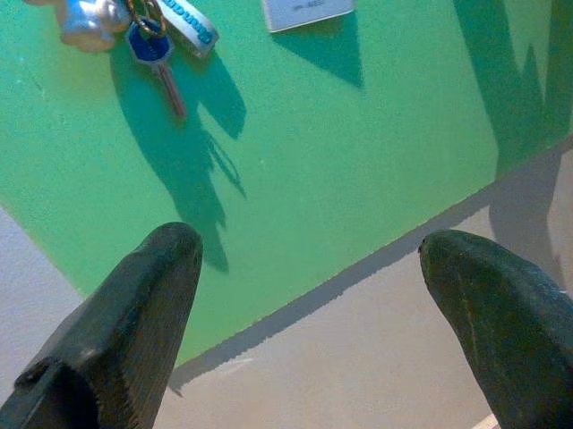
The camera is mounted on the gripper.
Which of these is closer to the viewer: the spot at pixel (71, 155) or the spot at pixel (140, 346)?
Closer: the spot at pixel (140, 346)

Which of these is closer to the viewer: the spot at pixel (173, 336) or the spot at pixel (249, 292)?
Closer: the spot at pixel (173, 336)

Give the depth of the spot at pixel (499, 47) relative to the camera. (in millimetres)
It's roughly 265 millimetres from the lens.

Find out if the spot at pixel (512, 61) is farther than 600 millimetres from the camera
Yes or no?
no

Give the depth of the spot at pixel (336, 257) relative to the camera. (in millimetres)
It's 288 millimetres away.

